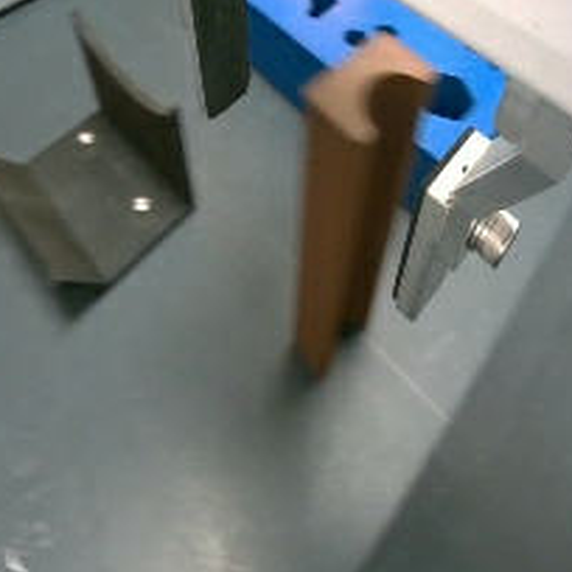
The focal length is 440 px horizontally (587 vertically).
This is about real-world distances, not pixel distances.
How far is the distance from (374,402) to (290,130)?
0.190 meters

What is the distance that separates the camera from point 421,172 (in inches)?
12.04

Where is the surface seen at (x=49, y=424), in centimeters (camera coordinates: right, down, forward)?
(-14.2, 6.2, 26.4)

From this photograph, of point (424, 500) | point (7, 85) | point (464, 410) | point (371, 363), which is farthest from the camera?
point (7, 85)

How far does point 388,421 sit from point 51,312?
22.7cm

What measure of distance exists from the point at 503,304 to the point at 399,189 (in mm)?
139

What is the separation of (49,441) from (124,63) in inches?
10.64

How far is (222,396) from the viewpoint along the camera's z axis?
273 millimetres

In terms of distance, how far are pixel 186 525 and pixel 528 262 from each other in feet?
0.880

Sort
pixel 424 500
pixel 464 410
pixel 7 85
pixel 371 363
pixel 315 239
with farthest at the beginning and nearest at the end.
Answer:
pixel 7 85, pixel 371 363, pixel 464 410, pixel 424 500, pixel 315 239

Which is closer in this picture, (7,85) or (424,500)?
(424,500)

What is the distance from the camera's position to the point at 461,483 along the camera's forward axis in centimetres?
22.4

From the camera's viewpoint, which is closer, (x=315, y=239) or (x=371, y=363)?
(x=315, y=239)

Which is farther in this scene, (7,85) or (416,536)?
(7,85)

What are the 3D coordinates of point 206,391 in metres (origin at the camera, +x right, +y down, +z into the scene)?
(-0.049, 0.049, 0.274)

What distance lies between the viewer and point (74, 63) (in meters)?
0.406

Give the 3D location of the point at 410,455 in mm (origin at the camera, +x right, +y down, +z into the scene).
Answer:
(73, 75, 259)

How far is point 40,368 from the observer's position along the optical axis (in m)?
0.278

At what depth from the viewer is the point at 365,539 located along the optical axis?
0.240 meters

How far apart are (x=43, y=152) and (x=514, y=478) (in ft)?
1.196

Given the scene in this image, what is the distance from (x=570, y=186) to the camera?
350 mm

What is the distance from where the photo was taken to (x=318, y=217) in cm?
19.3

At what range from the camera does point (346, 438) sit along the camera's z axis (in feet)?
0.862
